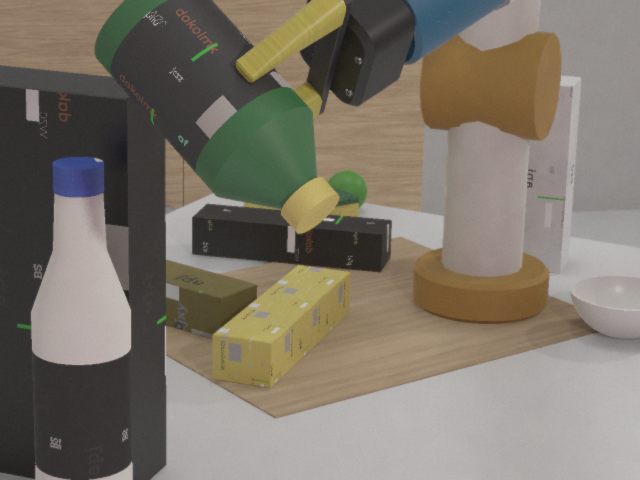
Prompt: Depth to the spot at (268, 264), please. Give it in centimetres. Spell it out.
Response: one hundred fifty-seven centimetres

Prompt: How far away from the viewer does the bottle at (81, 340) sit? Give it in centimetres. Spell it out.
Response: one hundred one centimetres

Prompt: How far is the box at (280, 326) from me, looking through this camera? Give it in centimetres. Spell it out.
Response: one hundred thirty-one centimetres

